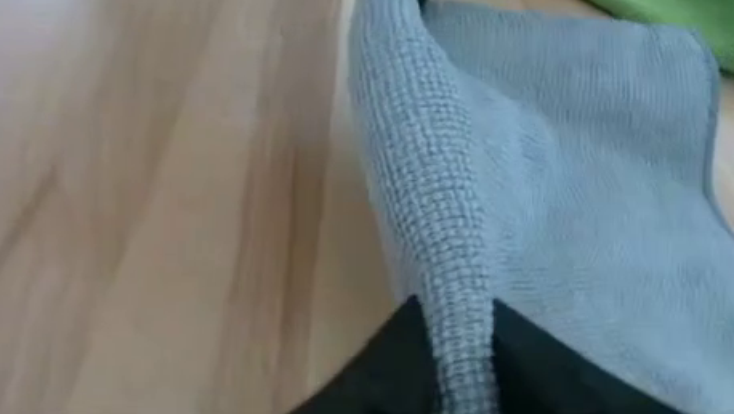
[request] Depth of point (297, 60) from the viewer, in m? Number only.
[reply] 0.20
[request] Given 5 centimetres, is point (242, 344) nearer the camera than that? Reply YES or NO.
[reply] NO.
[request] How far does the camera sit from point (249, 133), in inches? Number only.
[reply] 6
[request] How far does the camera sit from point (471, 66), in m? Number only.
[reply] 0.20
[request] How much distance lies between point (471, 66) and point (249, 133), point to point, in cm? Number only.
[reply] 9
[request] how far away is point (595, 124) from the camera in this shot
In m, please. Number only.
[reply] 0.19
